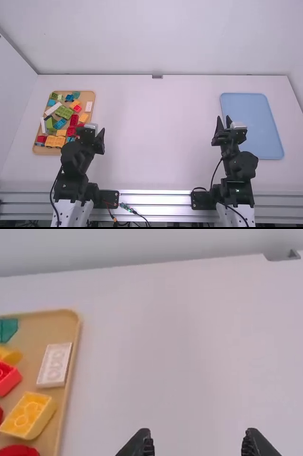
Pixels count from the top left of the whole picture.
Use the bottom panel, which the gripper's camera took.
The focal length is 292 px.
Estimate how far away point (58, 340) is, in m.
0.40
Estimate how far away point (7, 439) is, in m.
0.30
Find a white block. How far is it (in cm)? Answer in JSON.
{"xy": [53, 365], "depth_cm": 36.2}
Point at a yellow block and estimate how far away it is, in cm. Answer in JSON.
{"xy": [28, 415], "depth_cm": 29.8}
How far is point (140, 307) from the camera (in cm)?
45.5
